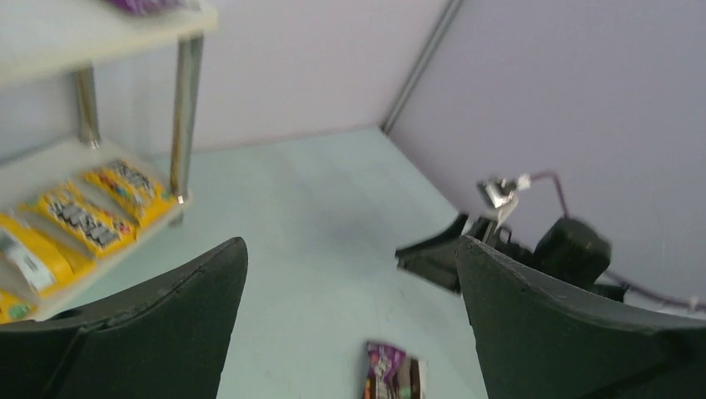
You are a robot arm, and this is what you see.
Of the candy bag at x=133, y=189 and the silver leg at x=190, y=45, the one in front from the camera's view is the silver leg.
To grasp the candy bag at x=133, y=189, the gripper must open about 5.8 centimetres.
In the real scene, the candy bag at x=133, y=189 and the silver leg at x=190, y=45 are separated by 22.5 centimetres, point to point.
